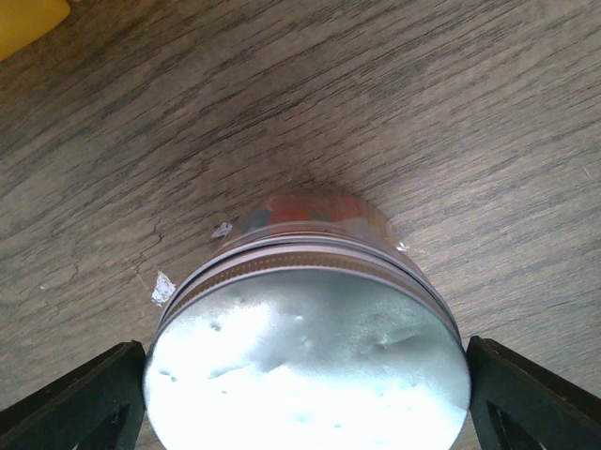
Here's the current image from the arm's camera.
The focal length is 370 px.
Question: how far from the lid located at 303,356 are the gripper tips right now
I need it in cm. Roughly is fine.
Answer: 1 cm

